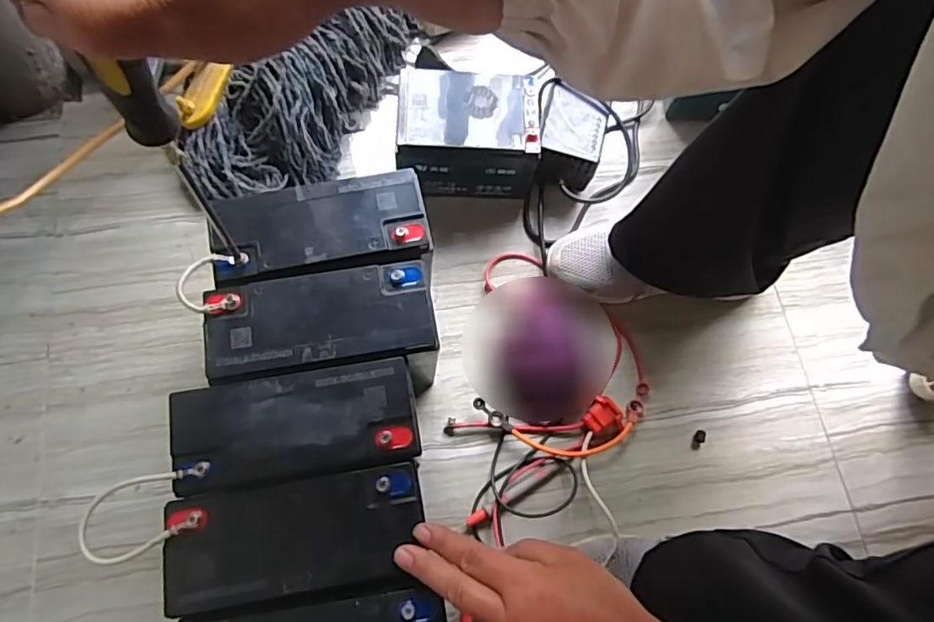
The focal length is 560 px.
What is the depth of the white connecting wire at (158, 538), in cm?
37.7
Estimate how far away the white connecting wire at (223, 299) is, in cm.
42.6
